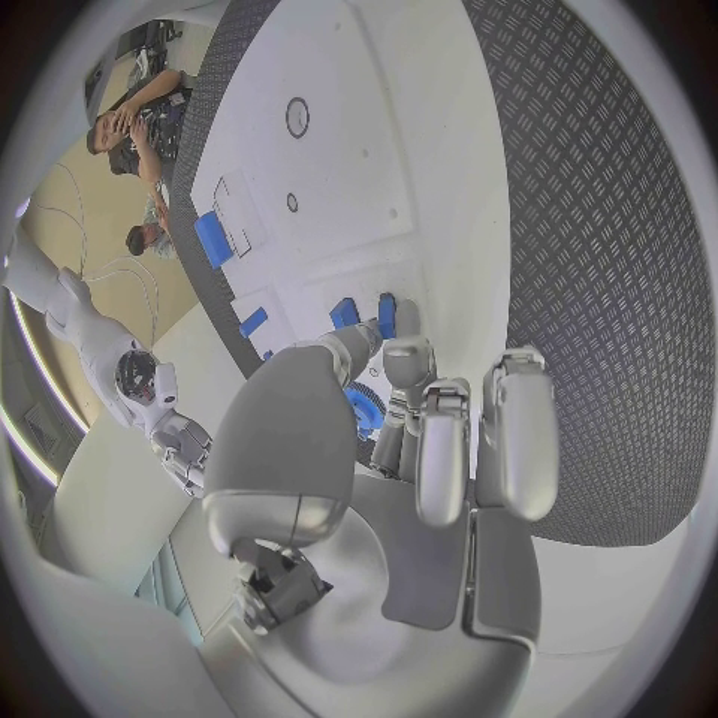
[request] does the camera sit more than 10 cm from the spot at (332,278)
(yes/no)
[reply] yes
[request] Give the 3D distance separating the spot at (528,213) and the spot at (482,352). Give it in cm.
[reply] Roughly 7 cm.
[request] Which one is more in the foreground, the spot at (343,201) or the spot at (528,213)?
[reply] Closer: the spot at (528,213)
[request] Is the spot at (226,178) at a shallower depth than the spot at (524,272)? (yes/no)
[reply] no
